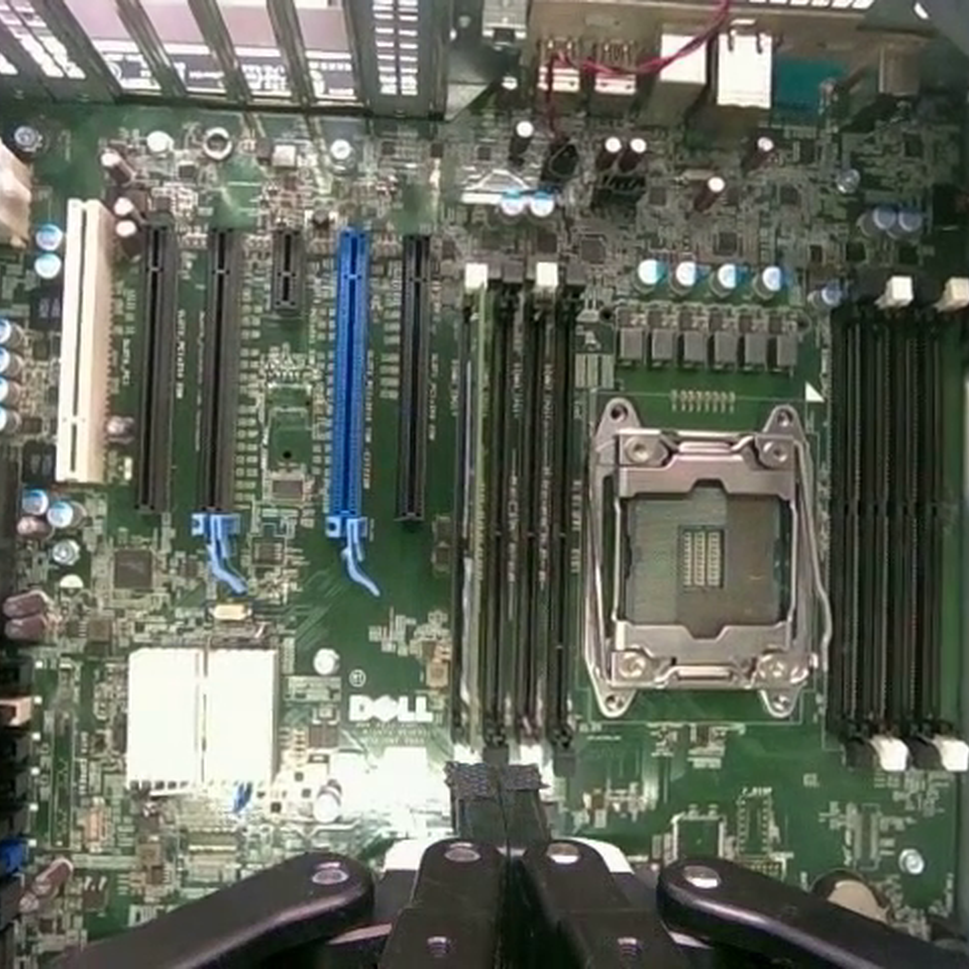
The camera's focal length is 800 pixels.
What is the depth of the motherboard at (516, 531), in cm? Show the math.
True size: about 30.4 cm
Edges: (19, 535), (956, 528)
Size in pixels = sqrt((956 - 19)^2 + (535 - 528)^2) = 937 px
Depth = focal length * true size / size in pixels = 800 * 30.4 / 937 = 26.0 cm
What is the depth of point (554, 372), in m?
0.259
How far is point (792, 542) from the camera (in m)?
0.260
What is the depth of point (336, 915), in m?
0.086
